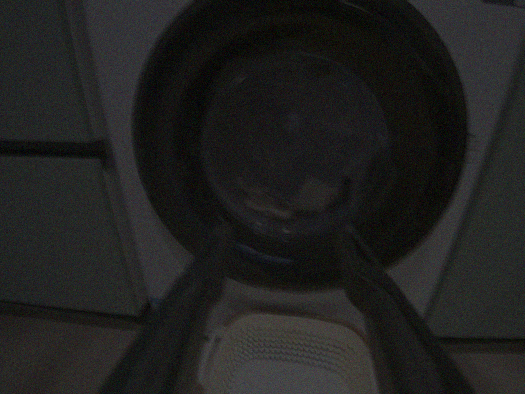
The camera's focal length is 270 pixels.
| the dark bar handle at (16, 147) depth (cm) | 49 |
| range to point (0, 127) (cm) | 46 |
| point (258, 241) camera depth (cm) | 48 |
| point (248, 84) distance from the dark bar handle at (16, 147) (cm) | 43 |
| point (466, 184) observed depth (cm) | 39 |
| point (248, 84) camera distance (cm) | 39 |
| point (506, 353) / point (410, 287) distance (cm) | 39 |
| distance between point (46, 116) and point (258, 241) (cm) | 40 |
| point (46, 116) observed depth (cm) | 44 |
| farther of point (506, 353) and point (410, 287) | point (506, 353) |
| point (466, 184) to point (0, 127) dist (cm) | 77 |
